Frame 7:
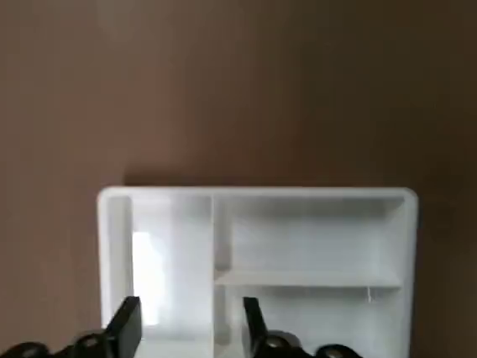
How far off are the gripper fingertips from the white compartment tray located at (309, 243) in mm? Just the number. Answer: 143
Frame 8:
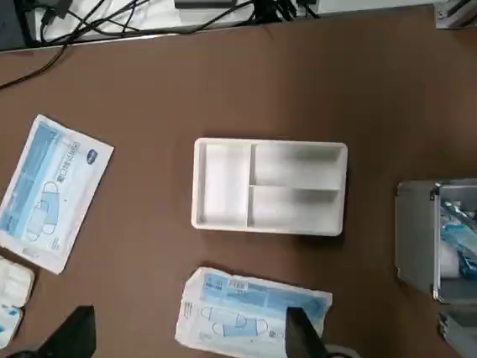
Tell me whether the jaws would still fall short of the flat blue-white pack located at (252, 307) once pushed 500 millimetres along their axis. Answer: no
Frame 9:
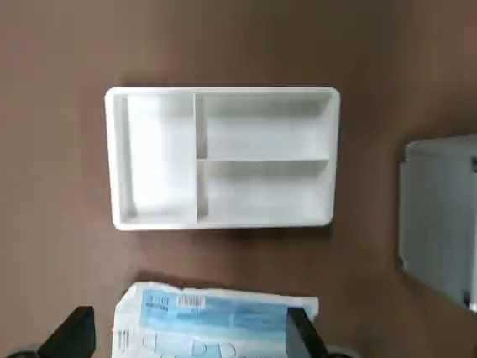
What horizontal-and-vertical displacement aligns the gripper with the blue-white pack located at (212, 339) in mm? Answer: right by 8, down by 138
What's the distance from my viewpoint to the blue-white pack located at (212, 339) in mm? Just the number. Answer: 392
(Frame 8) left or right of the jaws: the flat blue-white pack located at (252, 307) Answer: right
